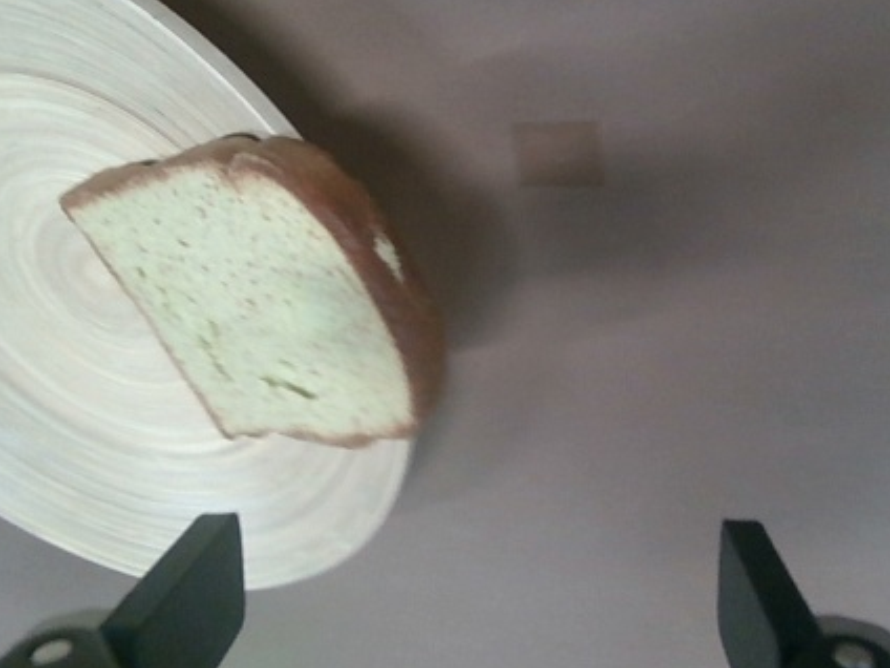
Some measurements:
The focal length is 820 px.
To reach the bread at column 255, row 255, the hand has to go left.
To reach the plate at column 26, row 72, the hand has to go left.
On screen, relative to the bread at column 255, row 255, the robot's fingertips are lower.
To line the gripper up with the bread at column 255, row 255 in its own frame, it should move 7.5cm left and 4.7cm up.
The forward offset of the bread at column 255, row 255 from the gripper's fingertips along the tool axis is 8.6cm.
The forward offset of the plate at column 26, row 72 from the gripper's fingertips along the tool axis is 13.9cm.
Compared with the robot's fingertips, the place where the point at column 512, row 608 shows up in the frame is lower.
